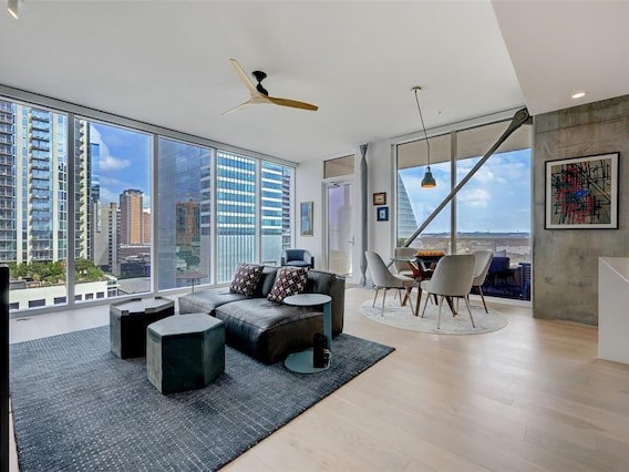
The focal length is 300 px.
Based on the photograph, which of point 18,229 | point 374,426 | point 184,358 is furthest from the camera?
point 18,229

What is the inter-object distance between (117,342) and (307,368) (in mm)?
1731

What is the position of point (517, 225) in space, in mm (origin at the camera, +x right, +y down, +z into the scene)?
(3133, -161, 4429)

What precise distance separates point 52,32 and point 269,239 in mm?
4991

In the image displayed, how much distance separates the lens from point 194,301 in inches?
132

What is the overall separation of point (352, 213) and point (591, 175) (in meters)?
4.04

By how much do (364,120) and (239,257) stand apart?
12.7ft

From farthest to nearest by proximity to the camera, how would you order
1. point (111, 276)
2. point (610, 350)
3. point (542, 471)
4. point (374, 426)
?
point (111, 276), point (610, 350), point (374, 426), point (542, 471)

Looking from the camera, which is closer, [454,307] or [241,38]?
[241,38]

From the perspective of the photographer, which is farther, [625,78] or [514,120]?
[514,120]

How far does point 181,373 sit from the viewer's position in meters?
2.11

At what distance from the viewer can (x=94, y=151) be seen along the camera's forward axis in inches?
184

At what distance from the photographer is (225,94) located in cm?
397

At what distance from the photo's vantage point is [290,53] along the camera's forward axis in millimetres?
3020

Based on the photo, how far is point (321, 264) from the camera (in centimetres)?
720

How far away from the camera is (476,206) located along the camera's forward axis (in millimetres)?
4813

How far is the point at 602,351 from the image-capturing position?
8.29 ft

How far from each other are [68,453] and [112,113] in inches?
185

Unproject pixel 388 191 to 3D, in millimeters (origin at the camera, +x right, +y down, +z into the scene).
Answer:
(1491, -898, 5879)

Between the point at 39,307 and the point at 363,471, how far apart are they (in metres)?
4.85

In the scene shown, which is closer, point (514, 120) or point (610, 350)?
point (610, 350)

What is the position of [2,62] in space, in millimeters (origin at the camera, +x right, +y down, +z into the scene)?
(-3332, -1858, 3312)

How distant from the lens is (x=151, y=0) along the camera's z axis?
2.39 meters
